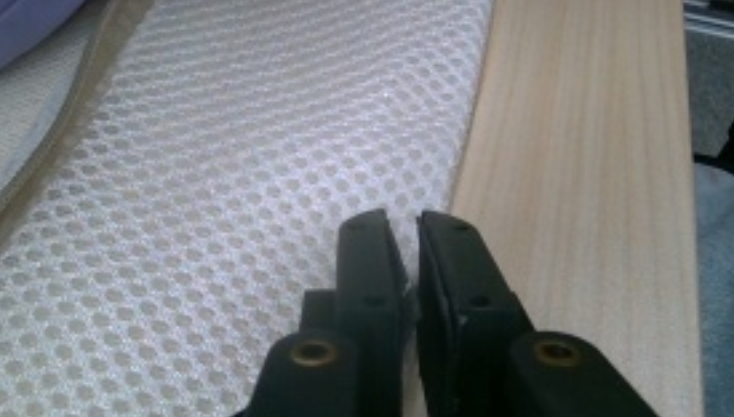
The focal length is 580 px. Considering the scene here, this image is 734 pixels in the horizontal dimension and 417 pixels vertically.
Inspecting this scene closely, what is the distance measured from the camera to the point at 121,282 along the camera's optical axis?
0.098 meters

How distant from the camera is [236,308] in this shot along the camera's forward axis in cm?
9.9

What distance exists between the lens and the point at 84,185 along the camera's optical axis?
110 millimetres

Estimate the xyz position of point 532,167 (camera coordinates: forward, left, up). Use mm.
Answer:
(138, -39, 10)

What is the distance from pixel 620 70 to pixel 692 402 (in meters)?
0.086

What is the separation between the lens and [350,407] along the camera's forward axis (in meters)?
0.061

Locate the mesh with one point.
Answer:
(249, 172)

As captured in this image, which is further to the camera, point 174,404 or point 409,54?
point 409,54

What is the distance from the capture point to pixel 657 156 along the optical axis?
144mm

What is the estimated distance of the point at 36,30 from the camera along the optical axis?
0.136m

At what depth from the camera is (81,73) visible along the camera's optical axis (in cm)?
13.6

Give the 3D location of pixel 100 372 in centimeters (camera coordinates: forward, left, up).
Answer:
(9.0, 4.3, -2.6)

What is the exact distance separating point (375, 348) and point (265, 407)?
1.9 cm

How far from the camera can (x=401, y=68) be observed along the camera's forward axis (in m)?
0.148

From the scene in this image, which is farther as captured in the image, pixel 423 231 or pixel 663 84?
pixel 663 84

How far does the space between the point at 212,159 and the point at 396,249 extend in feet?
0.189

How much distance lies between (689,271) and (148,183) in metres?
0.119

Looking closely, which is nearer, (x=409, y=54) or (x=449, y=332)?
(x=449, y=332)
